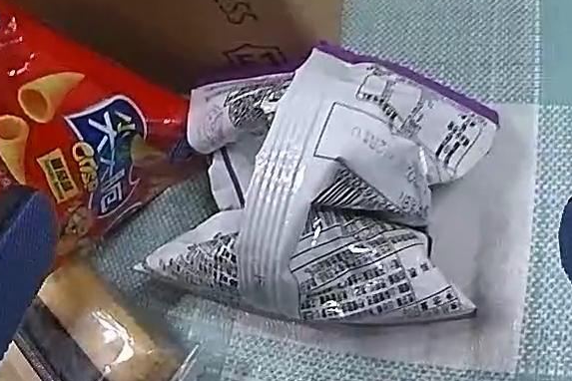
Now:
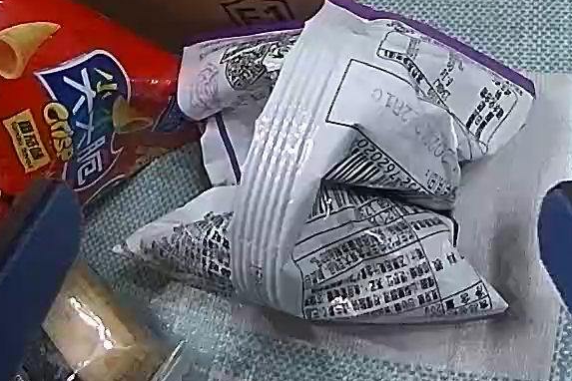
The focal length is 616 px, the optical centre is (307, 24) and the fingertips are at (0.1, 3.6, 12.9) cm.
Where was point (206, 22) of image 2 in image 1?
[209, 67]
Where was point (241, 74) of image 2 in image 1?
[242, 115]
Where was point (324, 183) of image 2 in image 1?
[314, 206]
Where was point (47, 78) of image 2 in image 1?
[74, 121]
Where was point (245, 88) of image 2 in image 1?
[245, 127]
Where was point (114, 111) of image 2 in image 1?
[132, 147]
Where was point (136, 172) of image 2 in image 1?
[151, 199]
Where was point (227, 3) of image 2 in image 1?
[227, 51]
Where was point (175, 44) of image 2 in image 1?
[183, 87]
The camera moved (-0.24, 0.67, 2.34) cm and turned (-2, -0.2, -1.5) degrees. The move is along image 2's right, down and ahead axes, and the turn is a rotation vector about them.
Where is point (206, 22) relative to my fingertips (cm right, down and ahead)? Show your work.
Same point in image 1: (209, 67)
Lens distortion: small
Corrected for the turn = (209, 67) rotated by (2, 0.2, 1.5) degrees = (211, 43)
Disparity in y = 43 − 22 = 21 px
Pixels from centre = 43 − 24 = 19 px
Depth = (focal length × move down − pixels from centre × move ahead) / disparity = (616 × 0.67 − 19 × 2.34) / 21 = (412.72 − 44.46) / 21 = 368.26 / 21 = 17.5 cm
Right of the camera = (x − centre x) × depth / focal length = (206 − 307) × 17.5 / 616 = -2.9 cm
Down from the camera = (y − centre y) × depth / focal length = (22 − 24) × 17.5 / 616 = -0.1 cm
From the fingertips = (right, down, depth) − fingertips = (-2.9, -0.1, 17.5) − (0.1, 3.6, 12.9) = (-3.0, -3.7, 4.6) cm
Would the fingertips close on that exact spot? no
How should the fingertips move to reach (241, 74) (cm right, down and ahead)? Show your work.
Same point in image 1: (242, 115)
Lens distortion: too large to triangulate
Estimated depth ≈ 13.7 cm
Right of the camera = (x − centre x) × depth / focal length = (241 − 307) × 13.7 / 616 = -1.5 cm
Down from the camera = (y − centre y) × depth / focal length = (74 − 24) × 13.7 / 616 = 1.1 cm
From the fingertips = (right, down, depth) − fingertips = (-1.5, 1.1, 13.7) − (0.1, 3.6, 12.9) = (-1.6, -2.5, 0.8) cm
Would the fingertips close on that exact spot? no
